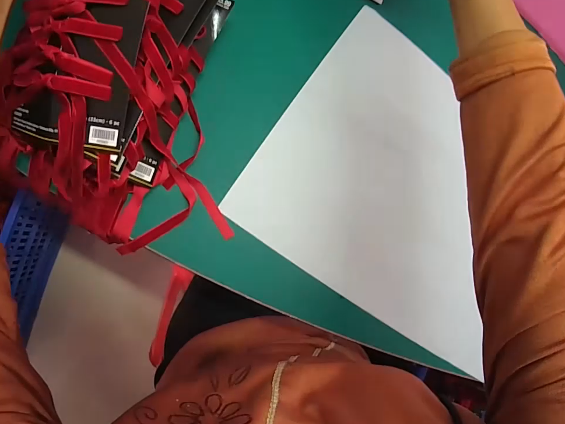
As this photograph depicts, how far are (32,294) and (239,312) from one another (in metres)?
0.775

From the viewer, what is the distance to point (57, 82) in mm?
206

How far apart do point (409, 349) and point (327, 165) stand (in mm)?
234

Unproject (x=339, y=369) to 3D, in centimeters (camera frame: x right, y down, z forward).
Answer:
(4.9, 13.7, 28.7)

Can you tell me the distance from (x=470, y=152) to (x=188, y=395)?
0.269 meters

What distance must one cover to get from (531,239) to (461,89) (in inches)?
4.76

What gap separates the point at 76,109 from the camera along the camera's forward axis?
0.219m

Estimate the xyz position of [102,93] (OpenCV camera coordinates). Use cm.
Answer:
(-12.8, -8.3, 22.2)

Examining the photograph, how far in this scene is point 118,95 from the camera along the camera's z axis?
0.764ft

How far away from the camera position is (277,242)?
1.124ft

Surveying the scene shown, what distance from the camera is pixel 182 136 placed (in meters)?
0.327

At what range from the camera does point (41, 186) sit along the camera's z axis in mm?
277

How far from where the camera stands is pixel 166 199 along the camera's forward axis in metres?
0.318

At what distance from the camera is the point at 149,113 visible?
26.0 centimetres

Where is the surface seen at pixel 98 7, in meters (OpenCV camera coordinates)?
(-0.136, -0.149, 0.207)

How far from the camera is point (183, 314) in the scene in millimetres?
507
